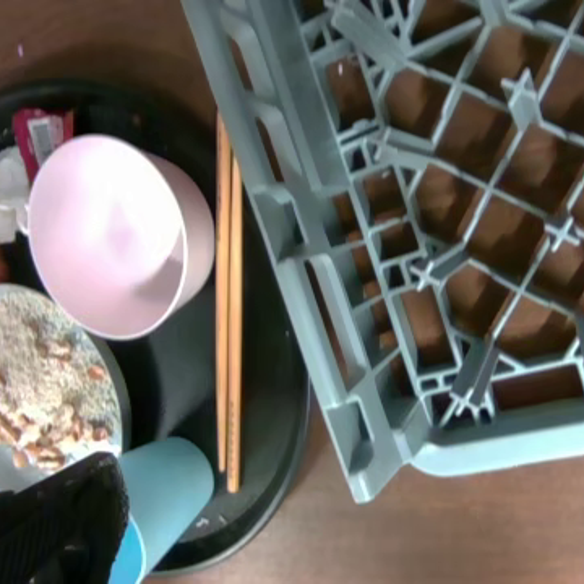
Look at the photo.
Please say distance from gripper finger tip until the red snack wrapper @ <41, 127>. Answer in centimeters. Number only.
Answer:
36.7
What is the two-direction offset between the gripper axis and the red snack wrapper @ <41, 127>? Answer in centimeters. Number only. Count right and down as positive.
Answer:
[-22.3, -2.6]
